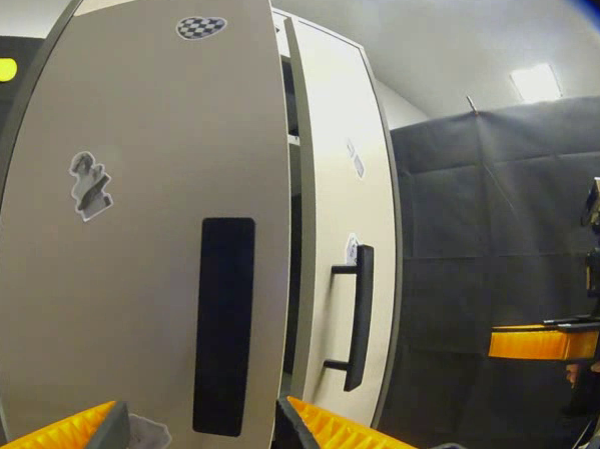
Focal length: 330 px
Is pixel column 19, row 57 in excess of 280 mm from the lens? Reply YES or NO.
YES
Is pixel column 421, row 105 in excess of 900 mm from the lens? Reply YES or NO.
YES
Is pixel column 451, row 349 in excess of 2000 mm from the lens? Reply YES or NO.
NO
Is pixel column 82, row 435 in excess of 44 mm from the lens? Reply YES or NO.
YES
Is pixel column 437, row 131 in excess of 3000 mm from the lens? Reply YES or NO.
NO
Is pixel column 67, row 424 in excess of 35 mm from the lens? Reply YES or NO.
YES
